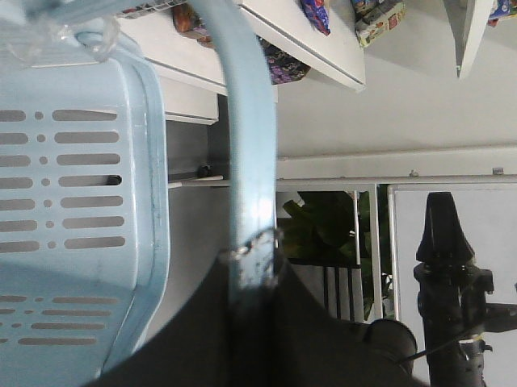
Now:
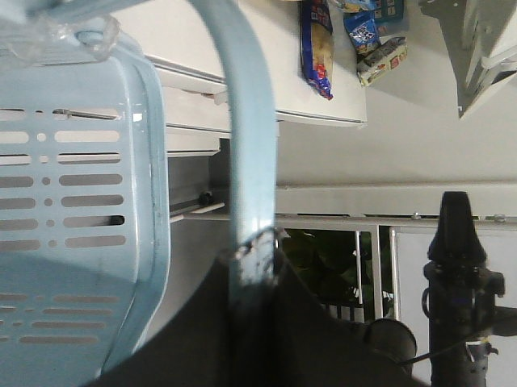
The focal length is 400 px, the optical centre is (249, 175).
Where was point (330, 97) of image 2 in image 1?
[328, 32]
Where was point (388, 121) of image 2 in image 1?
[387, 88]
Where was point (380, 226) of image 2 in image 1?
[378, 185]
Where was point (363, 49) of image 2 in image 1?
[361, 7]
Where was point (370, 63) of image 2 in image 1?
[368, 21]
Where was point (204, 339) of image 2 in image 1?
on the gripper
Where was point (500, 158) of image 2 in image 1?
[498, 121]
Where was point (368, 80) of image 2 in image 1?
[367, 39]
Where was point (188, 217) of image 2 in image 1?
[186, 184]
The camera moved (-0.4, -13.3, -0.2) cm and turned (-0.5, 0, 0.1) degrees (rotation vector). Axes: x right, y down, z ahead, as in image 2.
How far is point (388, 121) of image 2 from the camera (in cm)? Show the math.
In image 1: (387, 88)
Lens distortion: small
With the camera's turn undone = (387, 88) rotated by (0.5, 0, -0.1) degrees = (387, 84)
Shift in y = 84 − 121 = -37 px
Pixels from centre = 84 − 175 = -91 px
Depth = (focal length × move down − pixels from centre × move ahead) ÷ shift = (400 × (-13.3) − (-91) × (-0.2)) ÷ (-37) = (-5320 − 18.2) ÷ (-37) = -5338.2 ÷ (-37) = 144.3 cm
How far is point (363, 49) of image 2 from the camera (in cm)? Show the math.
In image 1: (361, 7)
Lens distortion: small
With the camera's turn undone = (361, 7) rotated by (0.5, 0, -0.1) degrees = (361, 3)
Shift in y = 3 − 49 = -46 px
Pixels from centre = 3 − 175 = -172 px
Depth = (focal length × move down − pixels from centre × move ahead) ÷ shift = (400 × (-13.3) − (-172) × (-0.2)) ÷ (-46) = (-5320 − 34.4) ÷ (-46) = -5354.4 ÷ (-46) = 116.4 cm
